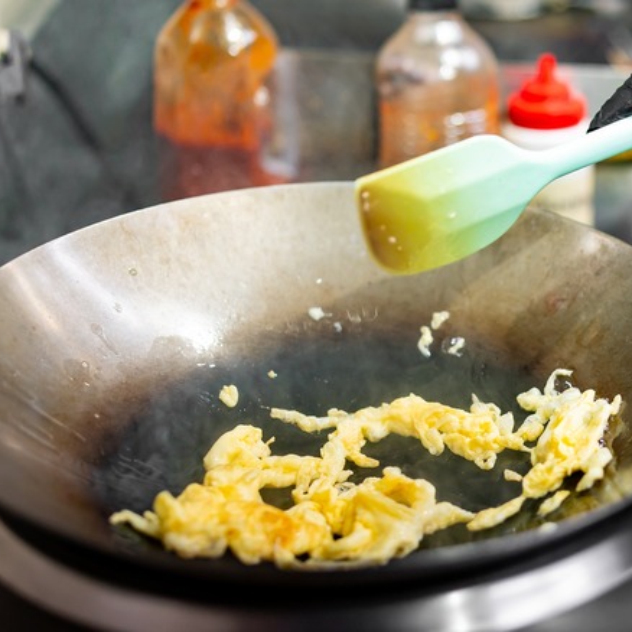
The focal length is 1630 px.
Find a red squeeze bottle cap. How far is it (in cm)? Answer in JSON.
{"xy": [546, 100], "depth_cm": 104.8}
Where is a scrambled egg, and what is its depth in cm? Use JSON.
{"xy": [375, 499], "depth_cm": 73.8}
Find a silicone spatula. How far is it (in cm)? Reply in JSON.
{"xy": [479, 188], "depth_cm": 79.9}
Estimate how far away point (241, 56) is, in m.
1.113
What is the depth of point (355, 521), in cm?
73.7
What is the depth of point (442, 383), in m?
0.830
